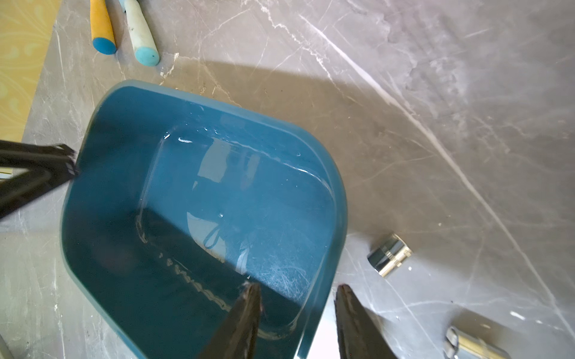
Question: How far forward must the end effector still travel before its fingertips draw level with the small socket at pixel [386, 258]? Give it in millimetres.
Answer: 36

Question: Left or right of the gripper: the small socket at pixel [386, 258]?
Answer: right

